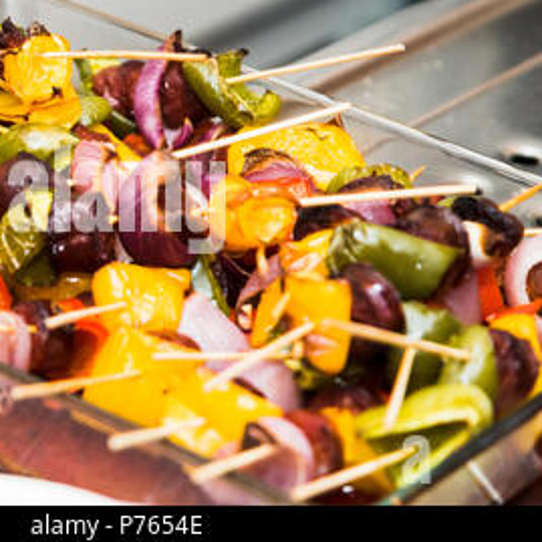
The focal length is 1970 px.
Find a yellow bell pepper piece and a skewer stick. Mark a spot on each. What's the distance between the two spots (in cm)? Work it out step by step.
Yellow bell pepper piece: at (303, 150), depth: about 95.3 cm
Skewer stick: at (391, 194), depth: about 85.1 cm
Gap across the image: about 3.7 cm
Depth gap = 95.3 - 85.1 = 10.2 cm
Distance = sqrt(gap across the image^2 + depth gap^2) = sqrt(3.7^2 + 10.2^2) = 10.9 cm
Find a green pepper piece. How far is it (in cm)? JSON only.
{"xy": [393, 256], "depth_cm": 81.9}
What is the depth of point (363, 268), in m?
0.80
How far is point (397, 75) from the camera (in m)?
1.15
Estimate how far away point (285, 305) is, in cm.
80.1
